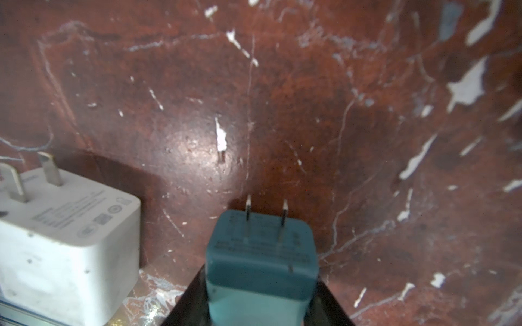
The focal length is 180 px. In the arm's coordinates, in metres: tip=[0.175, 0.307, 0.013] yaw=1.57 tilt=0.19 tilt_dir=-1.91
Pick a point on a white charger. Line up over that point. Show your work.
White charger: pixel (69, 221)
Going straight down, the gripper lands at: (252, 269)
Gap right in the picture: about -0.069 m
Gap up in the picture: about 0.036 m
Picture right, in the arm's axes = (cos(yaw), sin(yaw)) = (cos(1.57), sin(1.57)) = (0.001, 1.000)
Picture up, in the arm's axes = (-sin(yaw), cos(yaw)) = (-1.000, 0.001)
Move = gap right * picture right + gap up * picture up = -0.069 * (0.001, 1.000) + 0.036 * (-1.000, 0.001) = (-0.036, -0.069) m
New position = tip + move = (0.175, 0.307) + (-0.036, -0.069) = (0.139, 0.238) m
Distance to move = sqrt((-0.036)^2 + (-0.069)^2) = 0.078 m
Lined up before the move (within 0.02 m)? 0.078 >= 0.02, so no
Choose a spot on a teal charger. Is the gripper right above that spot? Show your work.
Teal charger: pixel (261, 265)
Going straight down, the gripper lands at: (252, 269)
Gap right in the picture: about 0.007 m
Gap up in the picture: about 0.029 m
Picture right, in the arm's axes = (cos(yaw), sin(yaw)) = (cos(1.57), sin(1.57)) = (0.001, 1.000)
Picture up, in the arm's axes = (-sin(yaw), cos(yaw)) = (-1.000, 0.001)
Move = gap right * picture right + gap up * picture up = 0.007 * (0.001, 1.000) + 0.029 * (-1.000, 0.001) = (-0.029, 0.007) m
New position = tip + move = (0.175, 0.307) + (-0.029, 0.007) = (0.146, 0.314) m
Distance to move = sqrt((-0.029)^2 + 0.007^2) = 0.030 m
Lined up (within 0.02 m)? 0.030 >= 0.02, so no
